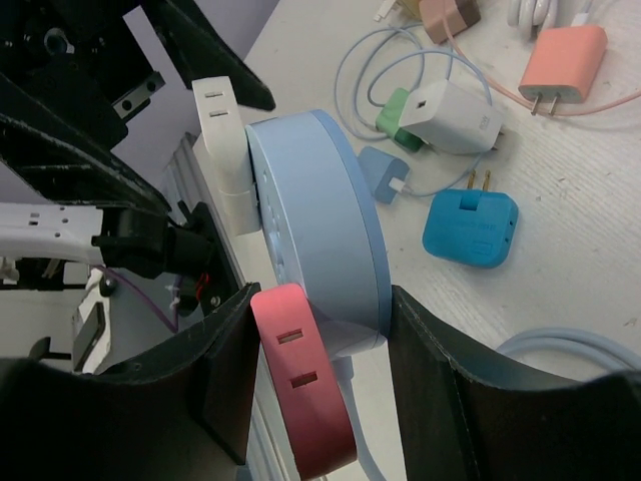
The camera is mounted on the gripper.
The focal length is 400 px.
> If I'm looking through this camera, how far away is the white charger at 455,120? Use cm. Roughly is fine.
27
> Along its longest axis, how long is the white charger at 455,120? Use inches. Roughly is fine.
3
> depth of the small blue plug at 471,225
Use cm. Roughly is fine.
29
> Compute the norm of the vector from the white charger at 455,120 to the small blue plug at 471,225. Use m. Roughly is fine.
0.08
